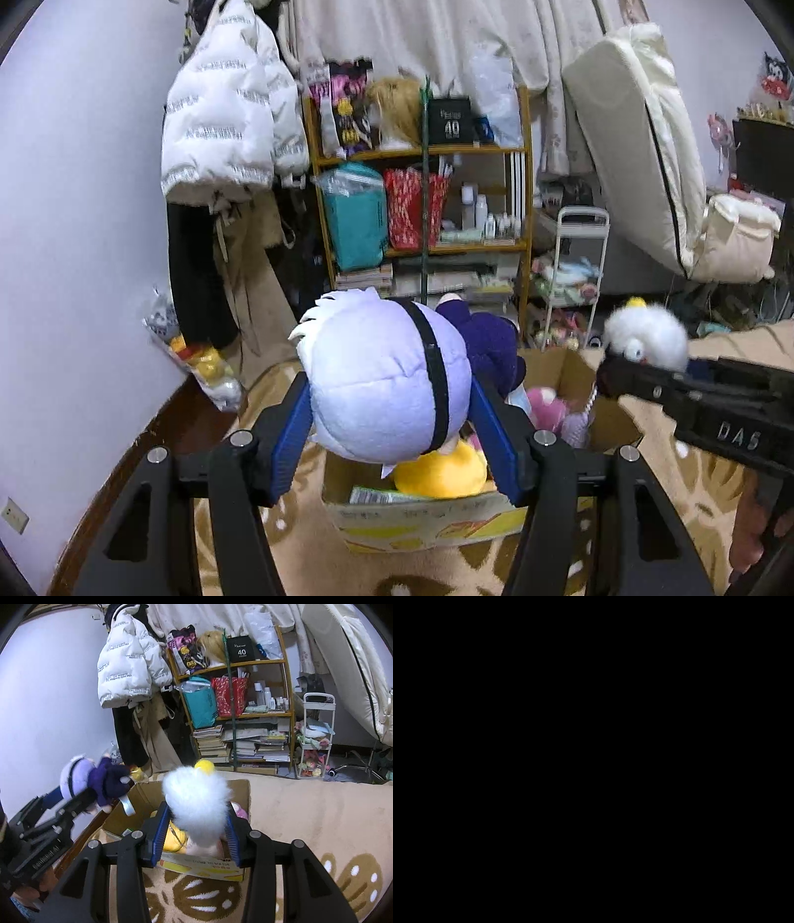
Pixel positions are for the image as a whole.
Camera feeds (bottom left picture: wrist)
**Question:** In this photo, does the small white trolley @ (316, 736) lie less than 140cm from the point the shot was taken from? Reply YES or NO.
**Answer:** YES.

